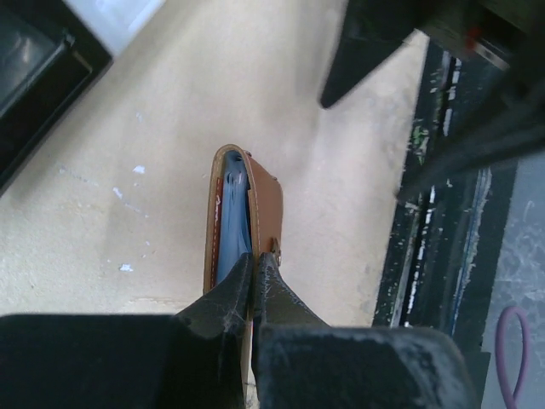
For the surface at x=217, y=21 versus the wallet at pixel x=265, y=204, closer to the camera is the wallet at pixel x=265, y=204.
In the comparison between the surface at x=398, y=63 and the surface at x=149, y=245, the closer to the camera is the surface at x=149, y=245.
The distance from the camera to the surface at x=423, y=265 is 335 millimeters.
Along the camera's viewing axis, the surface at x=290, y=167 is 277 millimeters out.
